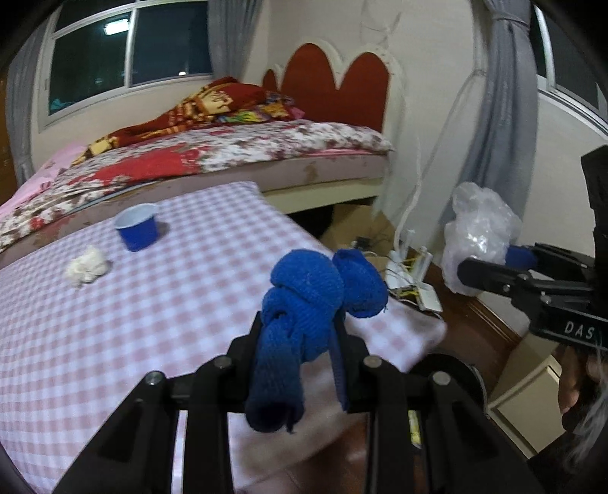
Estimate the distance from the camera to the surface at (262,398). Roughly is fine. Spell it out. six centimetres
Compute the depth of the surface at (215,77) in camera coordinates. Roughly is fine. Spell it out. one hundred forty-one centimetres
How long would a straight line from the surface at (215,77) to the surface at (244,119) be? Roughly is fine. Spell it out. eighty-two centimetres
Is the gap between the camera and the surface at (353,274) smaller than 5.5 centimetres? no
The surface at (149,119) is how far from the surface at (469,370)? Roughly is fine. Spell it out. two hundred twenty-eight centimetres
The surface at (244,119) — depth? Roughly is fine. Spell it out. one hundred sixteen centimetres
